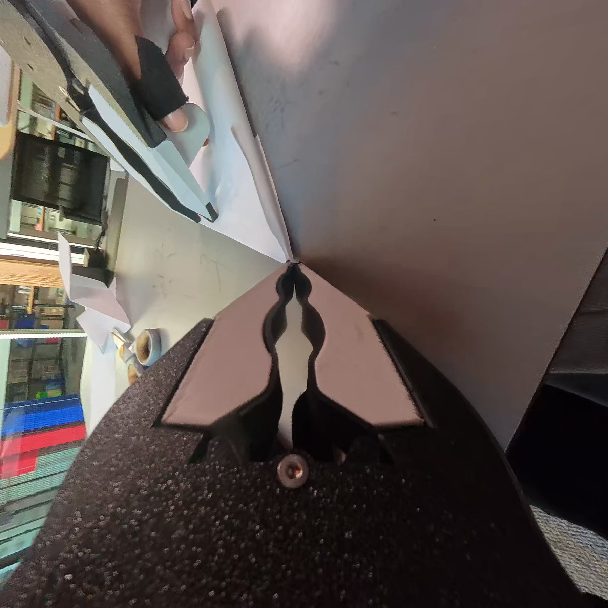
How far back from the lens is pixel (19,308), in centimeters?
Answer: 379.7 cm.
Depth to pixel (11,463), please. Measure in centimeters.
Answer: 363.5 cm.
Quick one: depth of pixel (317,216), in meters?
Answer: 0.147 m.
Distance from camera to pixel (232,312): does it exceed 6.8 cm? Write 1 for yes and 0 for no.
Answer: 1
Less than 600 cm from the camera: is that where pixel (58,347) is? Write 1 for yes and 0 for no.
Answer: 1
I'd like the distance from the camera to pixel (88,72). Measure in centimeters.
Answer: 14.1 cm.
